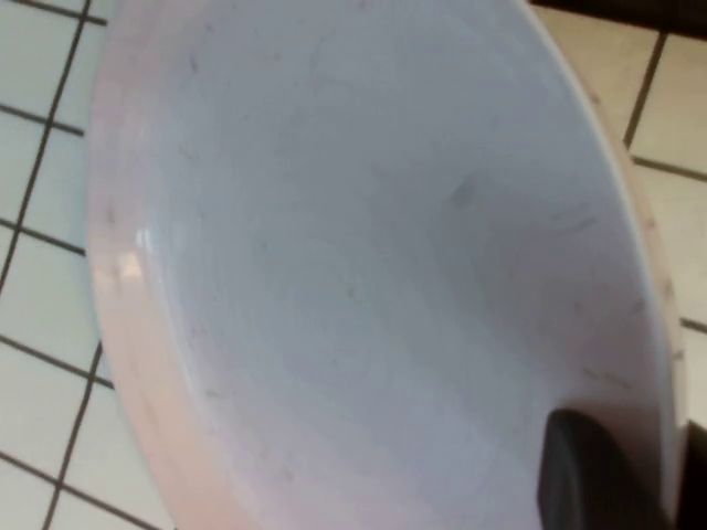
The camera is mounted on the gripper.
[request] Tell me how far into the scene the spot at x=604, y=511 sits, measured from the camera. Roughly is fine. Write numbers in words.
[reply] eight centimetres
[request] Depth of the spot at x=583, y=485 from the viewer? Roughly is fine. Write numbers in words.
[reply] nine centimetres
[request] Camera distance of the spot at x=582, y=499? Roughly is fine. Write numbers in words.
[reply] eight centimetres
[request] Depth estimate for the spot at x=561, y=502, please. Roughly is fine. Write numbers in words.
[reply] ten centimetres
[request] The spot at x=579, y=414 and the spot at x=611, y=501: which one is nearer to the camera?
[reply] the spot at x=611, y=501
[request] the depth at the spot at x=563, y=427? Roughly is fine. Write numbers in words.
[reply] ten centimetres
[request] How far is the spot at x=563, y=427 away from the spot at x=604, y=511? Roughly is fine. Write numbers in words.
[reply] two centimetres
